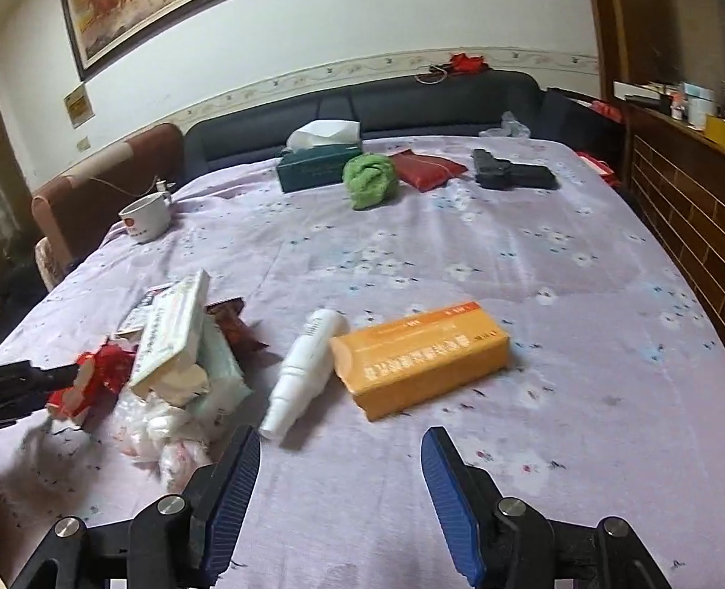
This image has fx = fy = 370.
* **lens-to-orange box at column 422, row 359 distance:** 0.2 m.
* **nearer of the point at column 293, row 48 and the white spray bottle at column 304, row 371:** The white spray bottle at column 304, row 371.
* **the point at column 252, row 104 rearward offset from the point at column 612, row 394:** 1.6 m.
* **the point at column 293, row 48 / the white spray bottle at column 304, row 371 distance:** 1.9 m.
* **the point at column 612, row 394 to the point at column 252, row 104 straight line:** 2.1 m.
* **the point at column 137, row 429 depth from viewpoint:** 0.2 m.
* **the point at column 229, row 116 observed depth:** 1.7 m.
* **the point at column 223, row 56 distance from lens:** 1.6 m.
